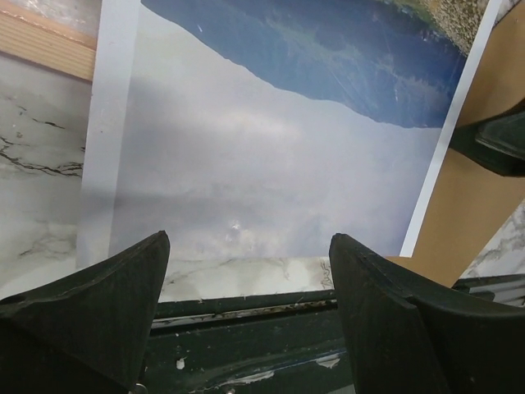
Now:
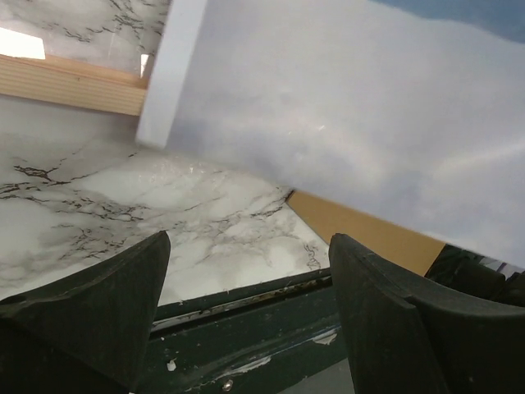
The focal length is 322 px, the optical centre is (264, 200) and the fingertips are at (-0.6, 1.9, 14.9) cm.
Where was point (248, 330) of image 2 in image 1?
[256, 340]
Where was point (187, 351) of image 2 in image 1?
[197, 352]
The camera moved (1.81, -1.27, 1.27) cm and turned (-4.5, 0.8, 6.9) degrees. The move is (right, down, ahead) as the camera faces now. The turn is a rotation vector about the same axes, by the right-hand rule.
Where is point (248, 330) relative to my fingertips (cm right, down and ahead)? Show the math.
In image 1: (256, 340)
Lens distortion: small
Corrected for the turn = (256, 340) rotated by (4.5, -0.8, -6.9) degrees = (267, 311)
Disparity in x = 267 - 248 = 19 px
Pixels from centre = 267 - 264 = 3 px
Depth = (focal length × move right - pixels from centre × move ahead) / disparity = (322 × 1.81 - 3 × 1.27) / 19 = (582.82 - 3.81) / 19 = 579.01 / 19 = 30.5 cm
Right of the camera = (x - centre x) × depth / focal length = (248 - 264) × 30.5 / 322 = -1.5 cm
Down from the camera = (y - centre y) × depth / focal length = (330 - 200) × 30.5 / 322 = 12.3 cm
From the fingertips = (right, down, depth) - fingertips = (-1.5, 12.3, 30.5) - (-0.6, 1.9, 14.9) = (-0.9, 10.4, 15.6) cm
Between the fingers? no
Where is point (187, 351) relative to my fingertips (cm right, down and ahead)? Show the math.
In image 1: (197, 352)
Lens distortion: small
Corrected for the turn = (197, 352) rotated by (4.5, -0.8, -6.9) degrees = (211, 329)
Disparity in x = 211 - 187 = 24 px
Pixels from centre = 211 - 264 = -53 px
Depth = (focal length × move right - pixels from centre × move ahead) / disparity = (322 × 1.81 - (-53) × 1.27) / 24 = (582.82 - (-67.31)) / 24 = 650.13 / 24 = 27.1 cm
Right of the camera ≈ -6.6 cm
Down from the camera ≈ 12.8 cm
From the fingertips = (right, down, depth) - fingertips = (-6.6, 12.8, 27.1) - (-0.6, 1.9, 14.9) = (-6.0, 10.9, 12.2) cm
Between the fingers? no
